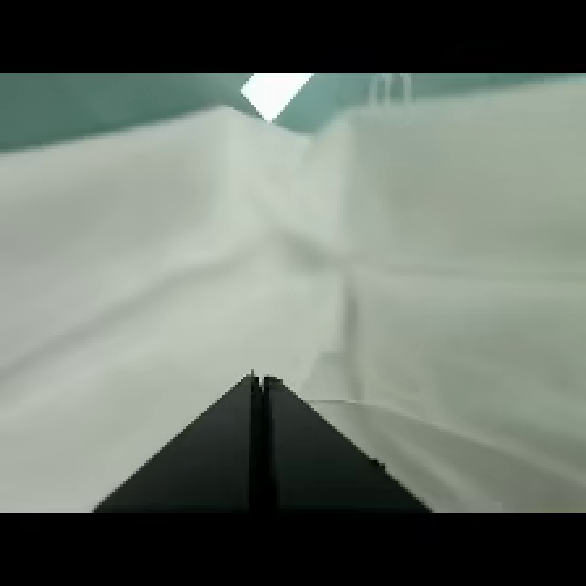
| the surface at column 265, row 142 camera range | 202 mm. |
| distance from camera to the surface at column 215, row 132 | 187 mm. |
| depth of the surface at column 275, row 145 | 205 mm. |
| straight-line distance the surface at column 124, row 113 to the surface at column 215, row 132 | 31 mm. |
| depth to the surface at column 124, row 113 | 165 mm. |
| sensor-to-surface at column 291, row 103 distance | 203 mm. |
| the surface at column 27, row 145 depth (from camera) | 152 mm. |
